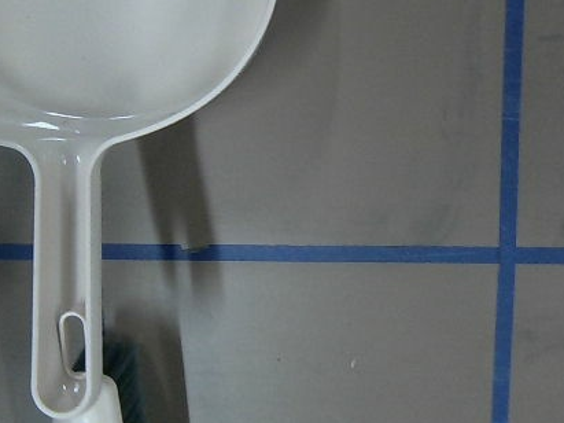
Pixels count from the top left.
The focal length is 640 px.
1. To push the dustpan handle off the nearer of the photo's left and right edges, which side of it do I poke, right or left?
Right
2. If you stood behind the camera looking the way it points, which hand would be on the side of the dustpan handle: left or right?
Left
